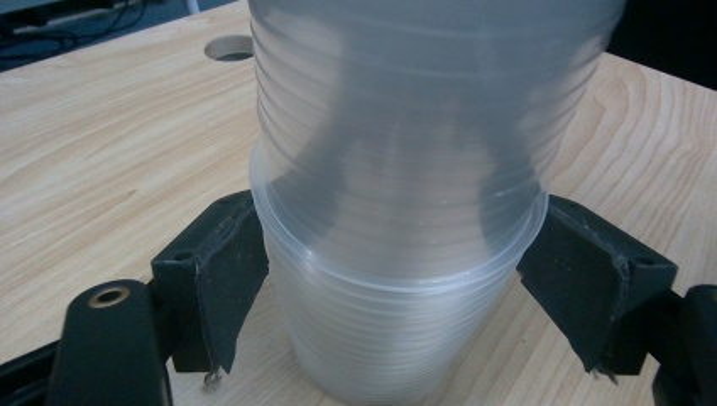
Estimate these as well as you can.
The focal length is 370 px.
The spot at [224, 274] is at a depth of 7 cm.
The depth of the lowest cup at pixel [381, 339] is 8 cm.
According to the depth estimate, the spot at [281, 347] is 15 cm from the camera.
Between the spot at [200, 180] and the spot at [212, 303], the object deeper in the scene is the spot at [200, 180].
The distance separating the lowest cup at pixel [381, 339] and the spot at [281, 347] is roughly 9 cm.
